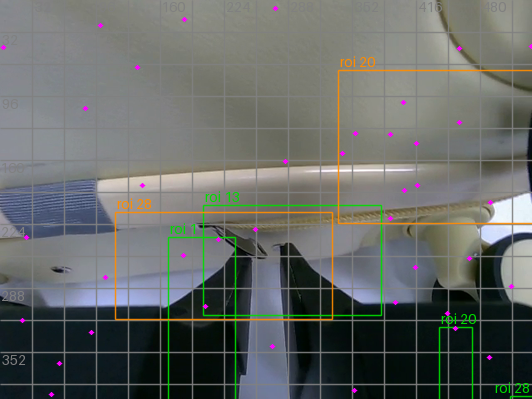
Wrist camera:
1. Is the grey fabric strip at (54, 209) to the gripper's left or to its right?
left
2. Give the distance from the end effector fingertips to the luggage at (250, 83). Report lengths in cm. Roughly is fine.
9
